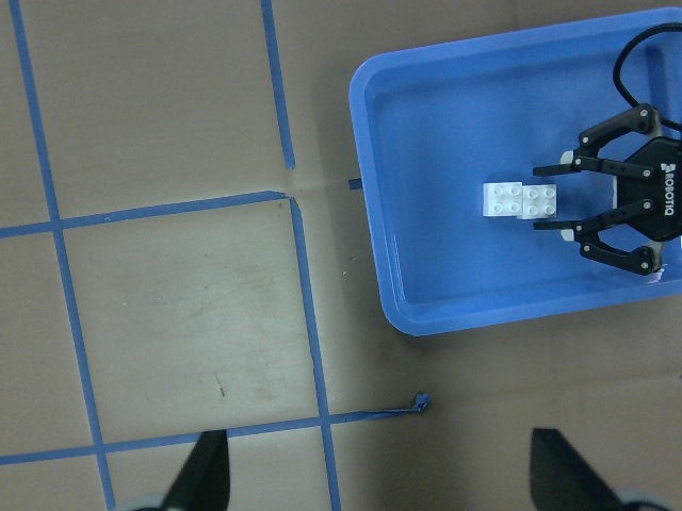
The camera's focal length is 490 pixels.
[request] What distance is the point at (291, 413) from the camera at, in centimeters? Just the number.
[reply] 51.8
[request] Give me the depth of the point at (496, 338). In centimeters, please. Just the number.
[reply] 51.0
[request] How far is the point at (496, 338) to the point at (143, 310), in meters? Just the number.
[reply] 0.363
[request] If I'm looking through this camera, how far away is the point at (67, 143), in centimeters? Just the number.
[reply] 48.7
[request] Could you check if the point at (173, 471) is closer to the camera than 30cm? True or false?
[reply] false
